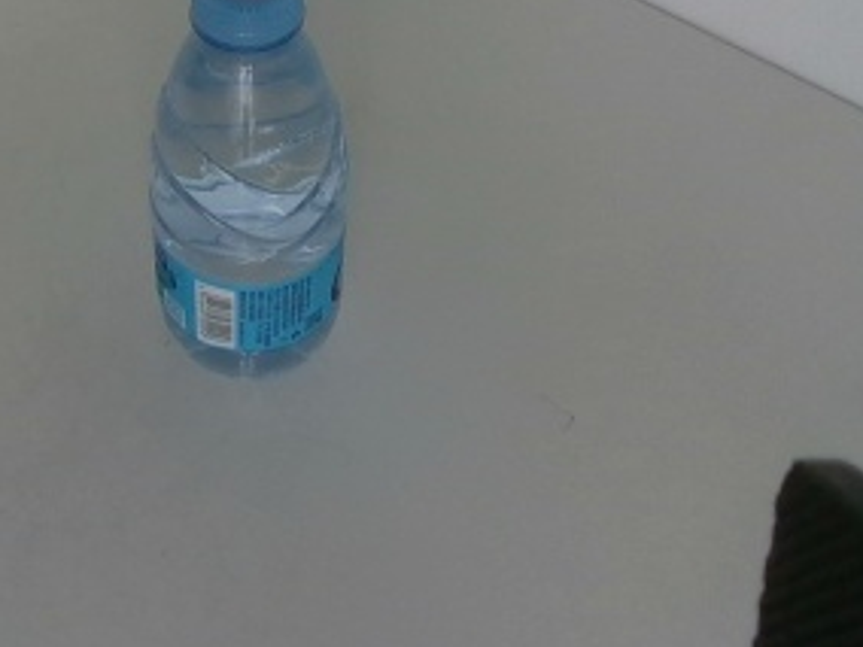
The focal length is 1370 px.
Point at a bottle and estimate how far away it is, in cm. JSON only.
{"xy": [253, 159], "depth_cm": 40.3}
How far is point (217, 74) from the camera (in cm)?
38.9
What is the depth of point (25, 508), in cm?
44.8
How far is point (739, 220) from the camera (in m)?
0.538
